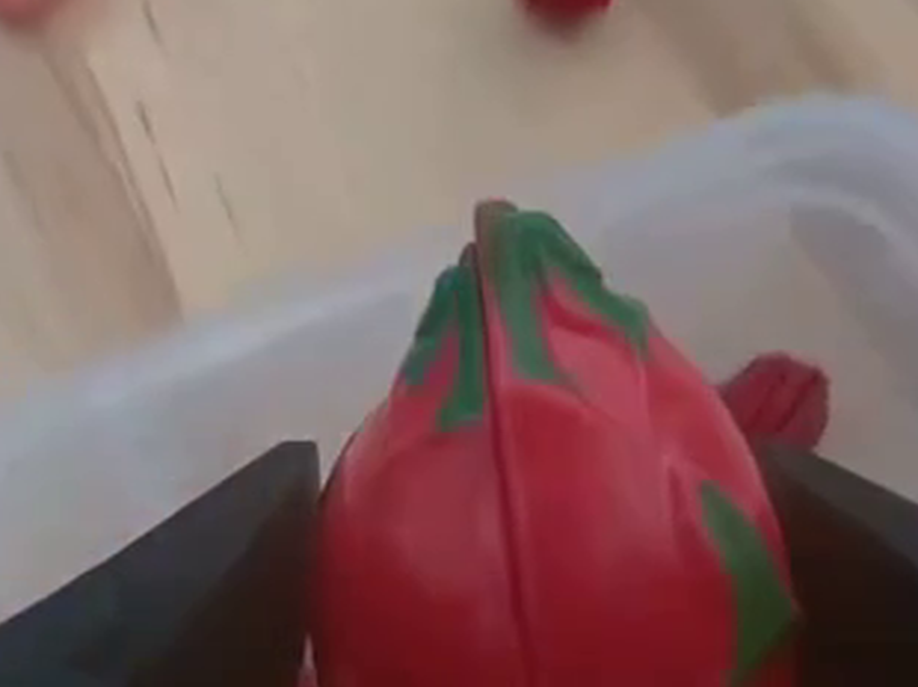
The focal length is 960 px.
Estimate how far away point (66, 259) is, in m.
0.19
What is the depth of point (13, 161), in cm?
20.0
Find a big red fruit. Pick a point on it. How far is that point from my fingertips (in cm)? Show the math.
Where the fingertips would meet: at (545, 472), depth ~ 10.9 cm
Big red fruit: at (543, 522), depth ~ 7.5 cm
Ahead = object depth - fingertip depth = 7.5 - 10.9 = -3.4 cm
Right of the fingertips ~ -0.3 cm
Down from the fingertips ~ -0.2 cm
Distance = sqrt(ahead**2 + right**2 + down**2) = sqrt((-3.4)**2 + (-0.3)**2 + (-0.2)**2) = 3.4 cm
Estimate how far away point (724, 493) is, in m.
0.08
